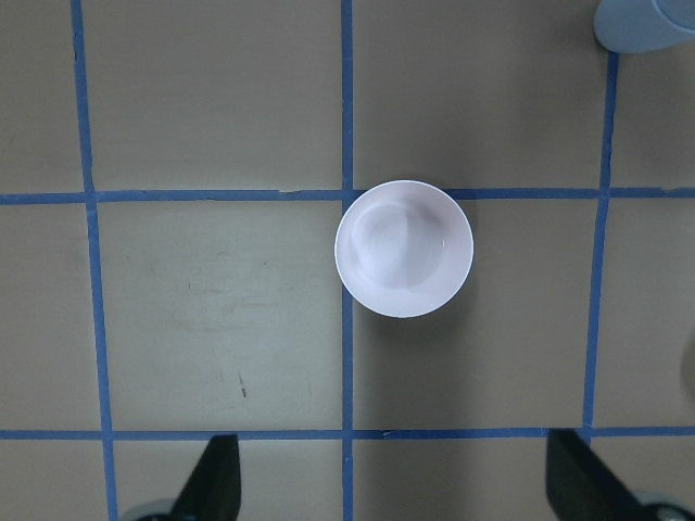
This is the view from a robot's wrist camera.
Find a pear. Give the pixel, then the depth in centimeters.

I can't spot any pear.

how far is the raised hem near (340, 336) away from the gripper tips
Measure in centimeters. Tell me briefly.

I can't find the raised hem in this picture.

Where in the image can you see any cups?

(647, 24)

